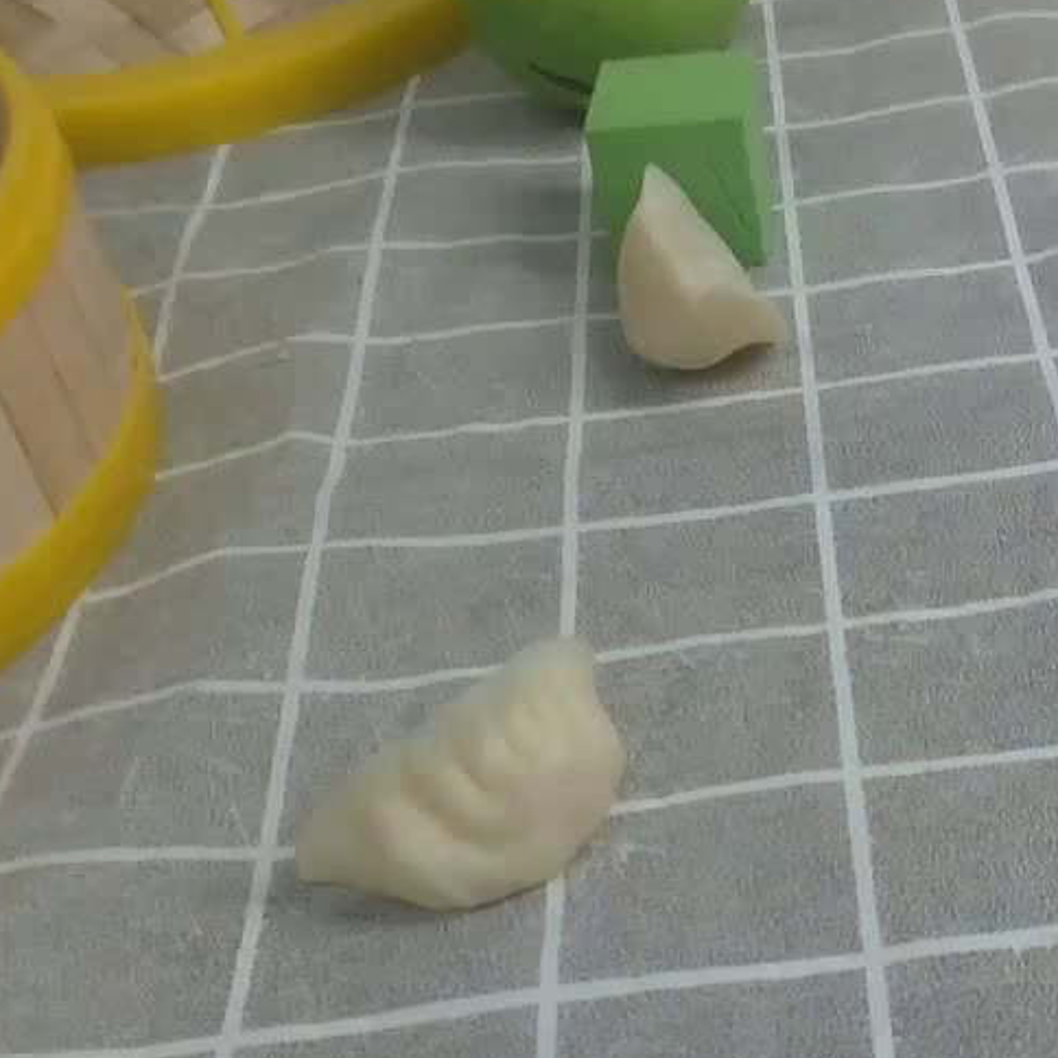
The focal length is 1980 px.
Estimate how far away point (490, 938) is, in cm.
30.3
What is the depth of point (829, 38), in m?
0.521
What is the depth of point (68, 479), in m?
0.378
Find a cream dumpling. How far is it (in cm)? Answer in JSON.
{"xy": [468, 785], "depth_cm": 30.0}
